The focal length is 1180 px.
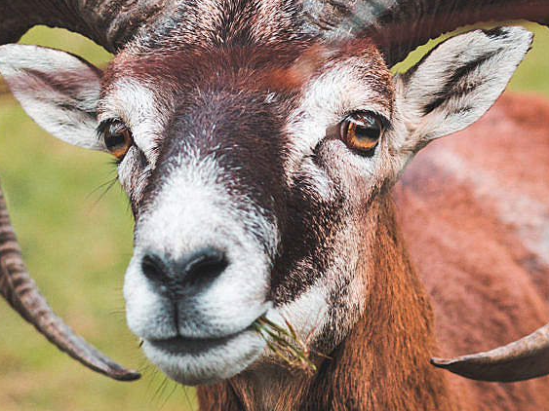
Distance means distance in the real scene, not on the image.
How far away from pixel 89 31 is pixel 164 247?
0.61 m

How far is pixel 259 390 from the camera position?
2147 millimetres

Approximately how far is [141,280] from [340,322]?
445 mm

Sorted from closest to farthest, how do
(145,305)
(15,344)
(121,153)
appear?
(145,305) → (121,153) → (15,344)

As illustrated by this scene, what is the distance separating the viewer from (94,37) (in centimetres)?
219

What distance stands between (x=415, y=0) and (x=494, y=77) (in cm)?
27

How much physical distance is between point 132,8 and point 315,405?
30.9 inches

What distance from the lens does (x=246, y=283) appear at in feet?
5.93

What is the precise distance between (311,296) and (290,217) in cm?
15

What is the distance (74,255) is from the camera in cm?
667

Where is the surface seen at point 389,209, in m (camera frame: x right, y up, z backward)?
(0.22, -0.01, -2.25)

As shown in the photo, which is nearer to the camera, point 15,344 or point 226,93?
point 226,93

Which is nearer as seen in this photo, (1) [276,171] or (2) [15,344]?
(1) [276,171]

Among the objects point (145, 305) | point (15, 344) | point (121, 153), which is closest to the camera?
point (145, 305)

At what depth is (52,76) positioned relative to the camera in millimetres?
2381

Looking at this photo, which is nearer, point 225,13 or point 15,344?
point 225,13

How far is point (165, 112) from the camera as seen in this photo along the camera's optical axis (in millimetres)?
2009

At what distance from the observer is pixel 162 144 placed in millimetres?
1954

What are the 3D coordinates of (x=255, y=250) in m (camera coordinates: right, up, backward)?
(-0.03, -0.07, -1.83)

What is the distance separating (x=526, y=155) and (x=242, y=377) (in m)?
1.66

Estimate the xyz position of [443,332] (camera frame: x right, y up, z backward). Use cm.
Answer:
(38, -29, -262)

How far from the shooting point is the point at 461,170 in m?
3.27

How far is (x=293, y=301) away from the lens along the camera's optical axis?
195 centimetres
